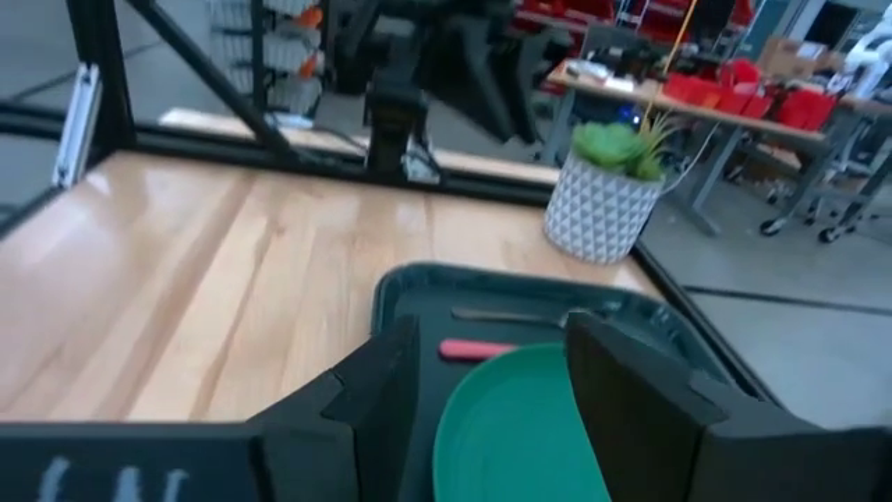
how far forward must the claw go to be level with the silver spoon at (505, 320)
Answer:
321 millimeters
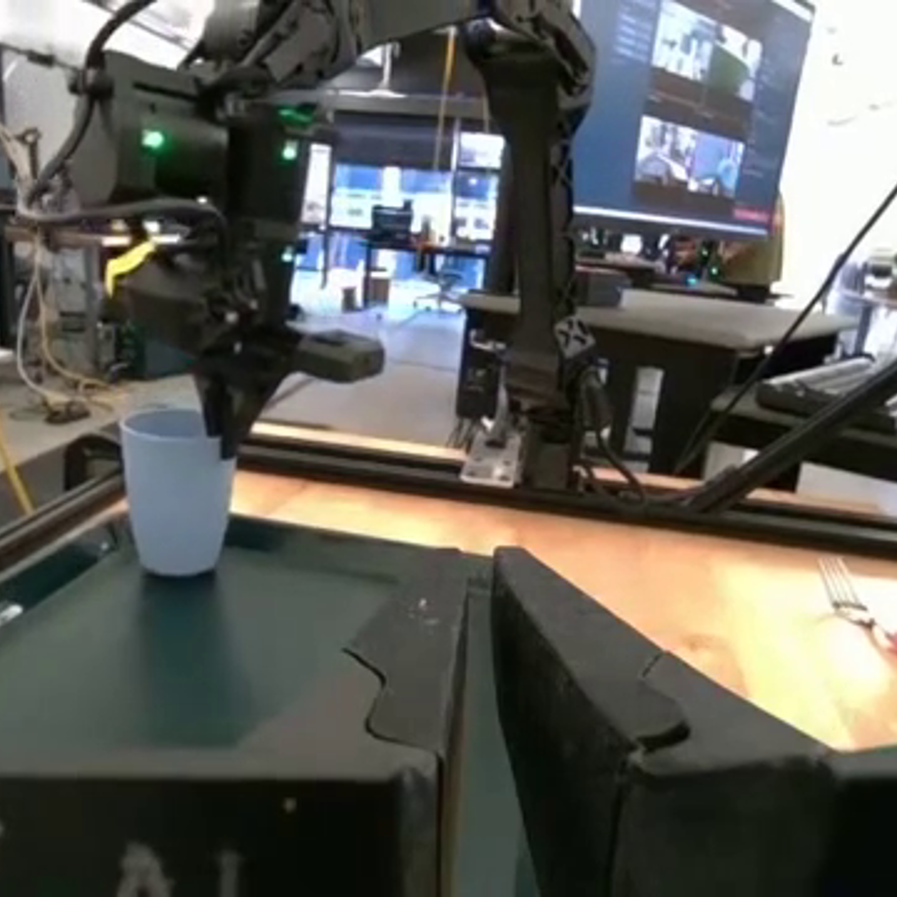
how far forward must the claw go to be level with the light-blue cup at (178, 489)
Answer:
385 millimeters
